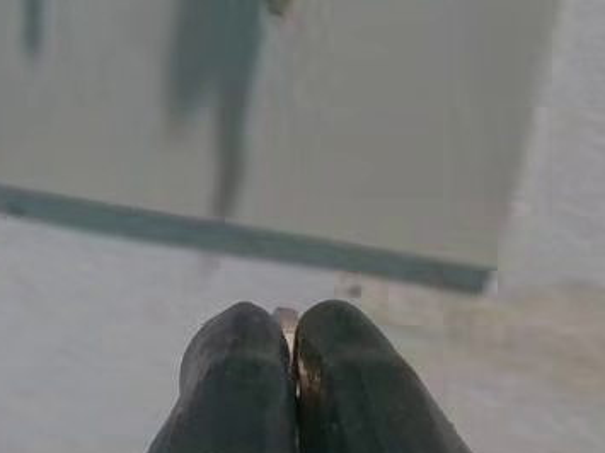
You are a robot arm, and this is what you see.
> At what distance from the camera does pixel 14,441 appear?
The camera is 28.8 cm from pixel 14,441.
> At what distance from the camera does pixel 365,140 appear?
The camera is 19.9 cm from pixel 365,140.
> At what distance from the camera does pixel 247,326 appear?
The camera is 8.6 cm from pixel 247,326.
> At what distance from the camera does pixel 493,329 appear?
The camera is 21.2 cm from pixel 493,329.
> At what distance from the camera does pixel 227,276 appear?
The camera is 22.7 cm from pixel 227,276.
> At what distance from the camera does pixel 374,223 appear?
The camera is 20.8 cm from pixel 374,223.
